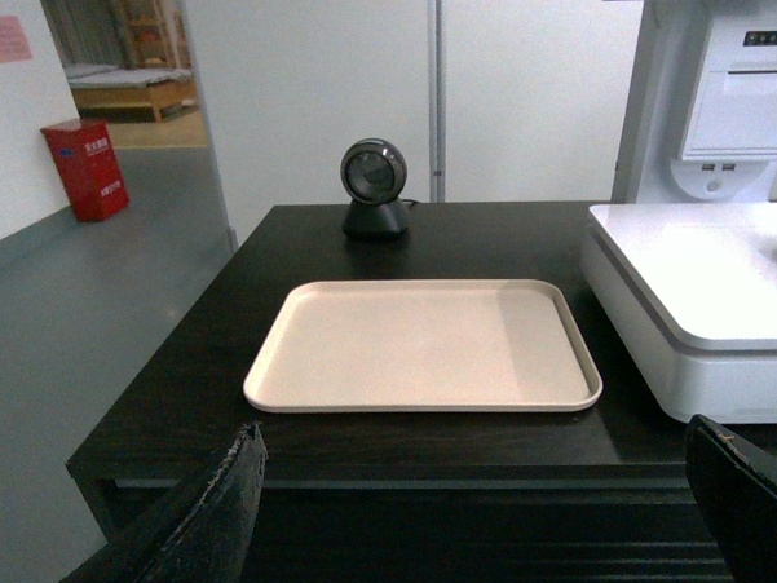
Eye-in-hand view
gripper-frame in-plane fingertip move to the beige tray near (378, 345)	left 54 millimetres; down 209 millimetres
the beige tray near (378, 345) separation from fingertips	411 millimetres
